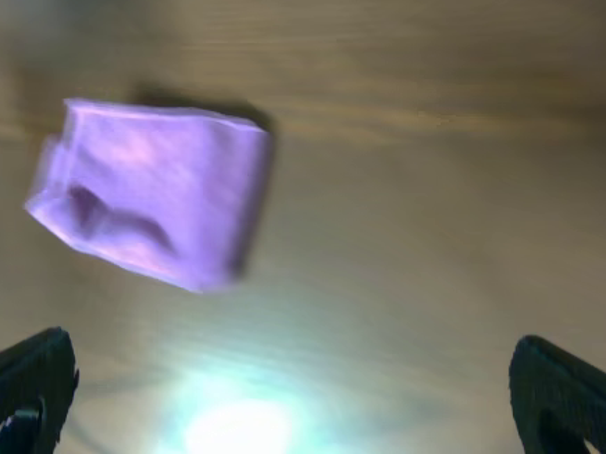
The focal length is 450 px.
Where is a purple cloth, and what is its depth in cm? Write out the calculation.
Position in the image: (145, 197)
Opposite edges: (122, 266), (173, 109)
Size in pixels = √((173 - 122)² + (266 - 109)²) = 165 px
Physical size ≈ 11.6 cm
Distance from the camera = focal length · physical size / size in pixels = 450 · 11.6 / 165 = 31.6 cm
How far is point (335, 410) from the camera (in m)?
0.307
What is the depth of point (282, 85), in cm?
35.8
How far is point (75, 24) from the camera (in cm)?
42.1
